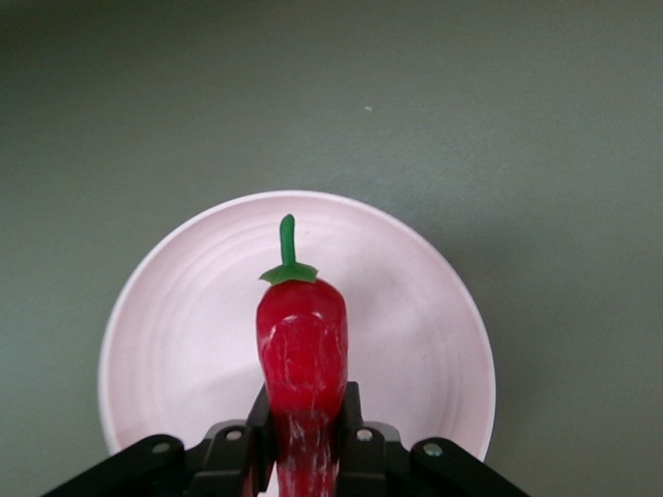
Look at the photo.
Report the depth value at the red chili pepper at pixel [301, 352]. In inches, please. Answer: around 4.9 in
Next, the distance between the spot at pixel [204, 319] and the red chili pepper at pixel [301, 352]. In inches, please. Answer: around 4.5 in
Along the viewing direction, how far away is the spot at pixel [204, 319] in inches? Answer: around 8.7 in
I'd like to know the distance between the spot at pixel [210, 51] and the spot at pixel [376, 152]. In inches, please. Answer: around 4.3 in
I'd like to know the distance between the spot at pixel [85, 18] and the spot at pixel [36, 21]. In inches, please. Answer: around 1.1 in
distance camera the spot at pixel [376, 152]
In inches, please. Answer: around 8.6 in
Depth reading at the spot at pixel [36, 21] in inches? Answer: around 9.1 in
